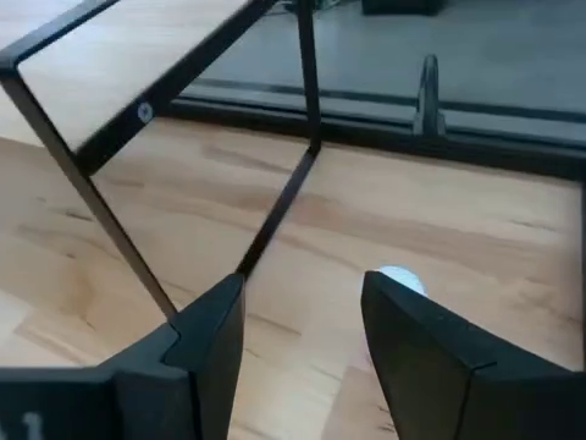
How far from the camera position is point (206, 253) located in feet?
0.956

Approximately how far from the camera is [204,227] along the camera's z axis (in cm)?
31.1

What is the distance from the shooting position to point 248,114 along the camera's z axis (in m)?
0.382

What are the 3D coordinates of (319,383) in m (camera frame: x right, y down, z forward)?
(0.014, 0.089, 0.218)

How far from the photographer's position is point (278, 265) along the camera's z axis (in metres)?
0.277

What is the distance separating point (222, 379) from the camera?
0.256 feet

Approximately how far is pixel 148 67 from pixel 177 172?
0.200 m

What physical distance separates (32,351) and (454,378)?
0.915 ft

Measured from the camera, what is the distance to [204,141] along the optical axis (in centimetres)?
39.3

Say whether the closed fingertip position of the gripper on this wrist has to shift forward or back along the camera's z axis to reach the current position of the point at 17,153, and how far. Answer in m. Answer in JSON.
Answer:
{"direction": "forward", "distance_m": 0.041}

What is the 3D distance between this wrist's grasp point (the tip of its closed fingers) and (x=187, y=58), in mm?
122

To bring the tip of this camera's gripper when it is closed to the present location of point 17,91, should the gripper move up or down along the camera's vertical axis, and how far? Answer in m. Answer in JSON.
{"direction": "up", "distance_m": 0.056}

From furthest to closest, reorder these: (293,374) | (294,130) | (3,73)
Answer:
1. (294,130)
2. (293,374)
3. (3,73)

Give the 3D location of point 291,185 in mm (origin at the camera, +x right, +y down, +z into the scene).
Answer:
(-2, -29, 330)

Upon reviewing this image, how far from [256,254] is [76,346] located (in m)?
0.134

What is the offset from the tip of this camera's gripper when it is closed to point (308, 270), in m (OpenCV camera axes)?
(0.006, 0.015, 0.161)

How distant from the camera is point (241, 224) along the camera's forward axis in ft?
1.012

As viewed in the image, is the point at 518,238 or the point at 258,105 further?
the point at 258,105

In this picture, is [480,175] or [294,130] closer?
[480,175]

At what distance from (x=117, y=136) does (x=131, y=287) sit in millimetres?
166

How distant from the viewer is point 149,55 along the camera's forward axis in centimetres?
18.0

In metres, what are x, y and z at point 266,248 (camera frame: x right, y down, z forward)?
(-0.019, 0.021, 0.289)

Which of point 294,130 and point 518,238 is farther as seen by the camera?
point 294,130

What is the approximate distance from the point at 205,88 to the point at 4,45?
0.214 meters

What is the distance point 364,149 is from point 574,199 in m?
0.156

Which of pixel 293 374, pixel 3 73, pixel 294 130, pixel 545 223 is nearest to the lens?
pixel 3 73

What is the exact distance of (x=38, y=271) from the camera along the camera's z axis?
299 millimetres
